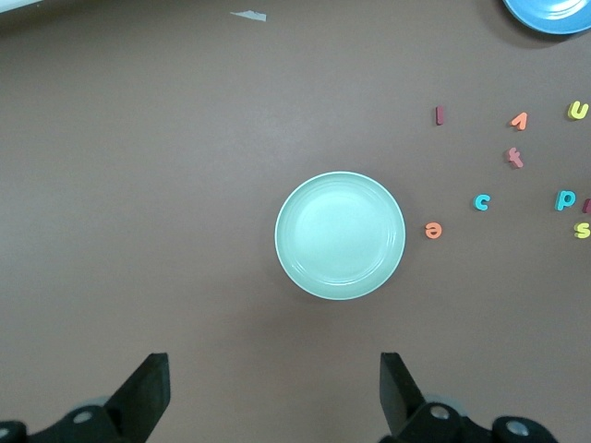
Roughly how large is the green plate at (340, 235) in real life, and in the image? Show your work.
Physical size ≈ 19.8 cm
Opposite edges: (274, 236), (404, 236)
Apparent size = 404 - 274 = 130 px
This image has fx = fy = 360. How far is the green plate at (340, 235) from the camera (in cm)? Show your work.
Distance = focal length × physical size / apparent size = 360 × 19.8 / 130 = 54.8 cm
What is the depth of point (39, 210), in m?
0.564
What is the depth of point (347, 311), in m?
0.581
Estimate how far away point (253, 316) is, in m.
0.582
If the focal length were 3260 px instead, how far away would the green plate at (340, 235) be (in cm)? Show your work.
Distance = focal length × physical size / apparent size = 3260 × 19.8 / 130 = 496.5 cm
